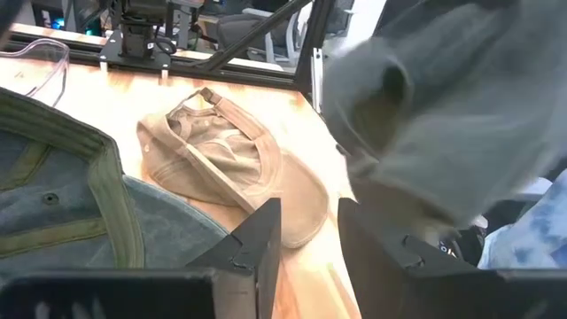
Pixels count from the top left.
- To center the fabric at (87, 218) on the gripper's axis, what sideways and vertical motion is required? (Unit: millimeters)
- Left 170 mm, then down 65 mm
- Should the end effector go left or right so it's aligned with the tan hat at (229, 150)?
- Left
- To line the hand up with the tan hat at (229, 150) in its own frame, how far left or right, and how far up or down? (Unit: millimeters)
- Left 87 mm, then down 61 mm
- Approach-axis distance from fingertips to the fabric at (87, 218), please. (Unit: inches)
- 4.1 in
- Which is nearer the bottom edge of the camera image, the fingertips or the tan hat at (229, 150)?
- The fingertips
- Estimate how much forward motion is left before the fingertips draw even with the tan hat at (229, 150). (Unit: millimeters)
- 271 mm
